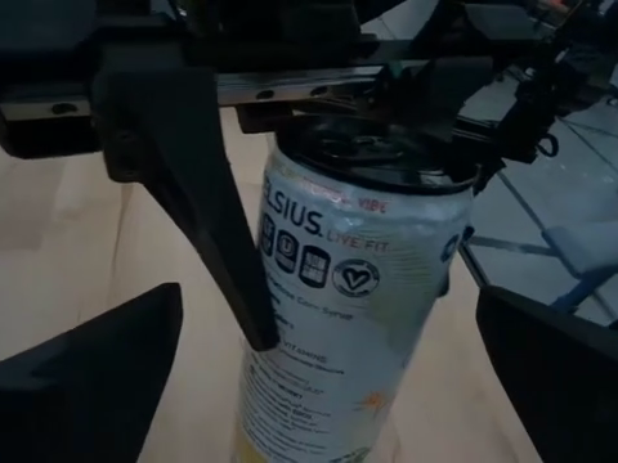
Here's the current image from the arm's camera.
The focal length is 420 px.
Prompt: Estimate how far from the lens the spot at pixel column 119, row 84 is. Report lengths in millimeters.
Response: 97

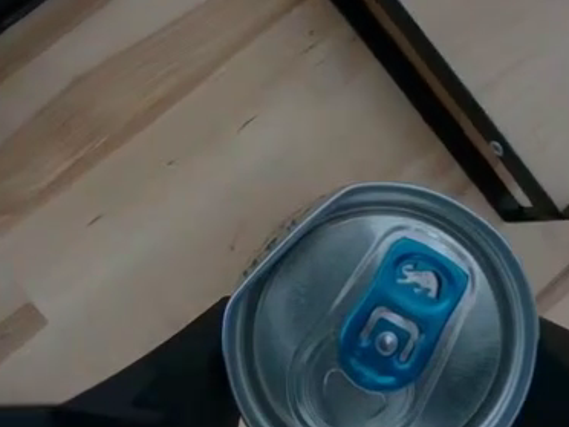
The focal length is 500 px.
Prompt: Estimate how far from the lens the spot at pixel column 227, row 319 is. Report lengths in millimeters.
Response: 81

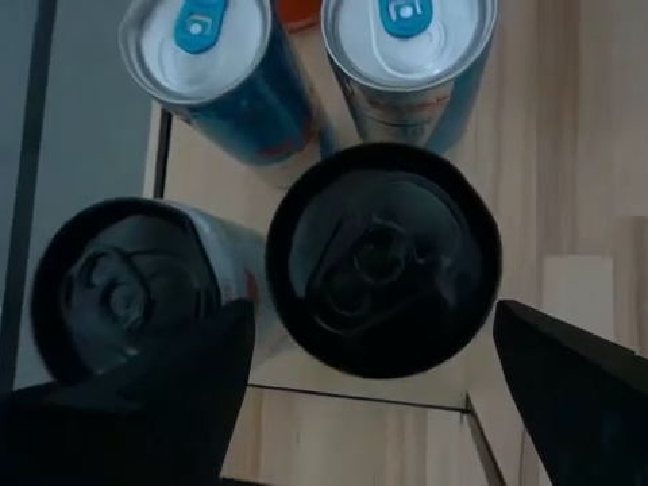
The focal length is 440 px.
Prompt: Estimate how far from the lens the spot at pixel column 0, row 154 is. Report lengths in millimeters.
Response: 1319

